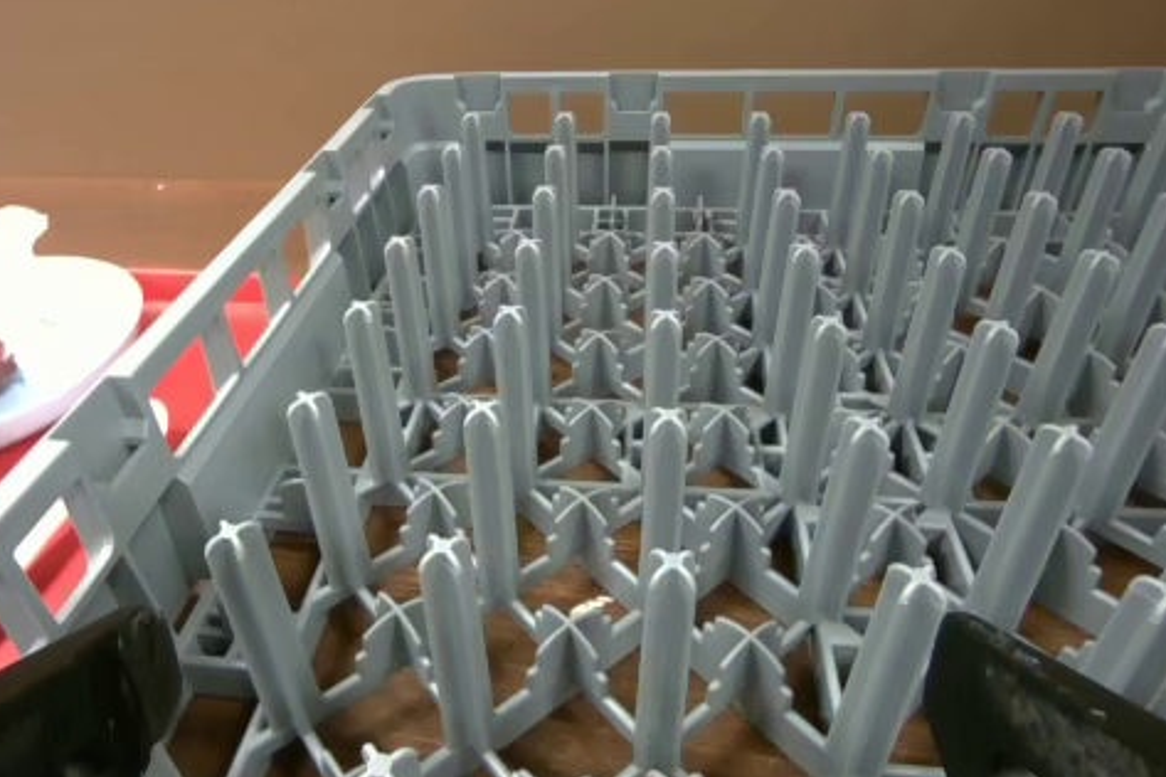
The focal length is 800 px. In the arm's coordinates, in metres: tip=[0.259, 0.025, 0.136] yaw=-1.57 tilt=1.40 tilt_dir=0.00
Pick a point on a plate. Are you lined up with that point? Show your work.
Plate: pixel (80, 314)
Spot straight below the gripper: below the image
Offset right in the image ≈ -0.253 m
Offset up in the image ≈ 0.302 m
Image right, in the arm's axes = (cos(yaw), sin(yaw)) = (cos(-1.57), sin(-1.57)) = (0.001, -1.000)
Image up, in the arm's axes = (-sin(yaw), cos(yaw)) = (1.000, 0.001)
Move = offset right × image right + offset up × image up = -0.253 × (0.001, -1.000) + 0.302 × (1.000, 0.001) = (0.302, 0.253) m
New position = tip + move = (0.259, 0.025) + (0.302, 0.253) = (0.561, 0.278) m
Length of the move = √(0.302² + 0.253²) = 0.394 m
Lined up (within 0.02 m)? 0.394 ≥ 0.02, so no
